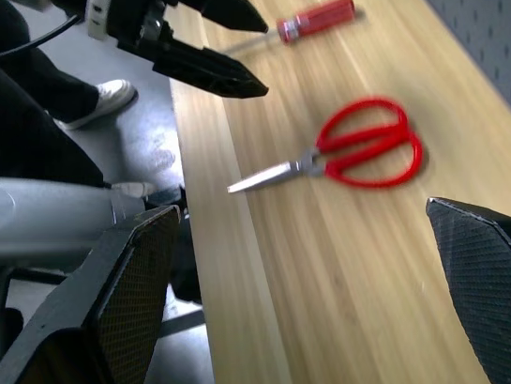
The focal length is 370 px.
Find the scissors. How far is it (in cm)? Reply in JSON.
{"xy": [384, 138], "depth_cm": 31.8}
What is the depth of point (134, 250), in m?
0.07
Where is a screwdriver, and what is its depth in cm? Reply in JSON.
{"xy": [337, 11], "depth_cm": 39.4}
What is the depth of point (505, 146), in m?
0.29
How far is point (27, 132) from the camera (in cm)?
84.4
